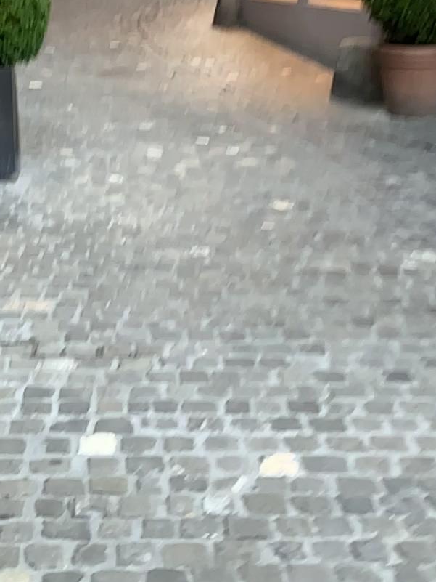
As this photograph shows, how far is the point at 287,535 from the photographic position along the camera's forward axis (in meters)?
2.60

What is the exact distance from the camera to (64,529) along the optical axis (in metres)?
2.59

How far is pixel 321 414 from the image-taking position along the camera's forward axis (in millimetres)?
3203

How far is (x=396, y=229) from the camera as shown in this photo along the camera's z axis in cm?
502

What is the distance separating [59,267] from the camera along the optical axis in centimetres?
446

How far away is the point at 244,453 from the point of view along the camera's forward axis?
2963 millimetres

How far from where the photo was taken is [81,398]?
3276mm

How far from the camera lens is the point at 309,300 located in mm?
4124
